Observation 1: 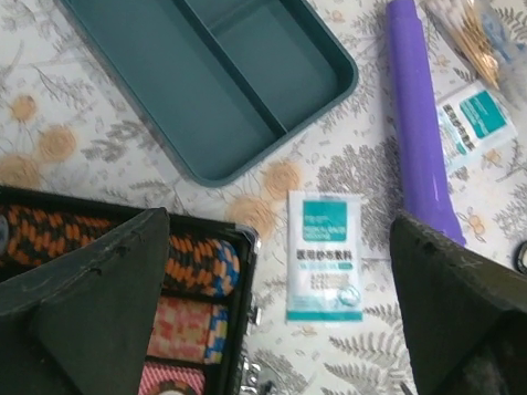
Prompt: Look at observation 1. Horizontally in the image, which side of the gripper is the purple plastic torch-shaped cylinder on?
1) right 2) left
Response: 1

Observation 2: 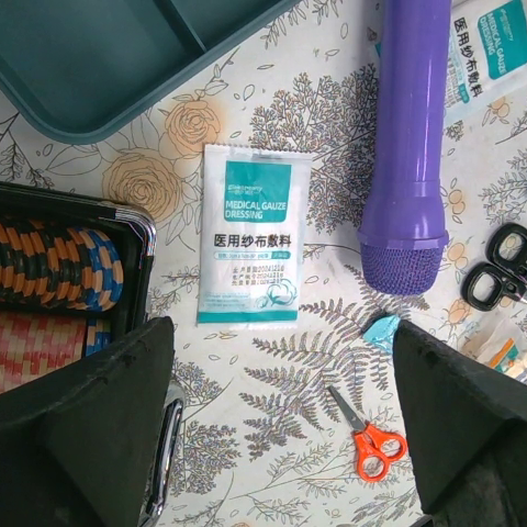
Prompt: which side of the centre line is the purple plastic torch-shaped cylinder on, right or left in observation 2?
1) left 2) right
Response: 2

